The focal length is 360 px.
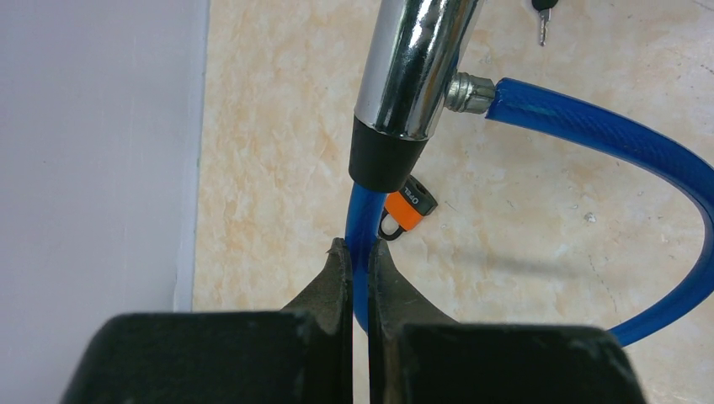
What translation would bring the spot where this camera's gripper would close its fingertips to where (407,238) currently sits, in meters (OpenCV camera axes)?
(0.048, 0.020, 0.243)

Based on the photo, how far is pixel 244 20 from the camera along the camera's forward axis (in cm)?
52.4

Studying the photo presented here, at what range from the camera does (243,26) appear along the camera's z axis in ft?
1.719

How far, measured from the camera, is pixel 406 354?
3.5cm

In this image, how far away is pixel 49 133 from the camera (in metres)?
0.438

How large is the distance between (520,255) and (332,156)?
23.8cm

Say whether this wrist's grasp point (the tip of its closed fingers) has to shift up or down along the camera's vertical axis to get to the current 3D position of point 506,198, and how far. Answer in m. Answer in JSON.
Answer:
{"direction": "up", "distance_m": 0.023}

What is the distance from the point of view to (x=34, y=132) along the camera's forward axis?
427 mm

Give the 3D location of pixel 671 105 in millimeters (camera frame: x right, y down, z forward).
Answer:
(237, -74, 276)

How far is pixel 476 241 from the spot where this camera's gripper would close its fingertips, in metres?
0.234

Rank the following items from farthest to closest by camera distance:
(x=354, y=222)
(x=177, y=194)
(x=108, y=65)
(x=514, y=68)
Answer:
(x=177, y=194)
(x=108, y=65)
(x=514, y=68)
(x=354, y=222)

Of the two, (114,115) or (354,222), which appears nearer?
(354,222)

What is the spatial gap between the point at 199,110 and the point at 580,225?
21.72 inches

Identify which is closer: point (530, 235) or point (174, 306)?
point (530, 235)

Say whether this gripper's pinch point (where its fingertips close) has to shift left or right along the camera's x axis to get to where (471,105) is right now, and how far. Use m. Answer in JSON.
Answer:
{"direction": "right", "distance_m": 0.030}

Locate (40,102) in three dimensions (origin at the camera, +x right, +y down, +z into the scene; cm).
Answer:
(-38.2, -11.9, 42.7)

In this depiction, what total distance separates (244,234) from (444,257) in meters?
0.299

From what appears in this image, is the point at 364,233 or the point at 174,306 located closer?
the point at 364,233

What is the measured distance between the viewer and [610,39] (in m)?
0.295

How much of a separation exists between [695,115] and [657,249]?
10.4 centimetres

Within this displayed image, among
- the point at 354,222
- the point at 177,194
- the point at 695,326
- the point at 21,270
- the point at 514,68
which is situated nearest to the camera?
the point at 354,222

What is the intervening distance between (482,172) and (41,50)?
519 mm

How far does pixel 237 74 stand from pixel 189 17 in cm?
14.0

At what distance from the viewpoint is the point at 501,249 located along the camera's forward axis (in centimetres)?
34.3

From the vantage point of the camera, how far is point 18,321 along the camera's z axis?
437 millimetres

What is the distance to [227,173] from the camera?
0.546 m

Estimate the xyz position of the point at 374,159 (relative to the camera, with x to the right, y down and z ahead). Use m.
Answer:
(0.003, -0.013, 0.109)
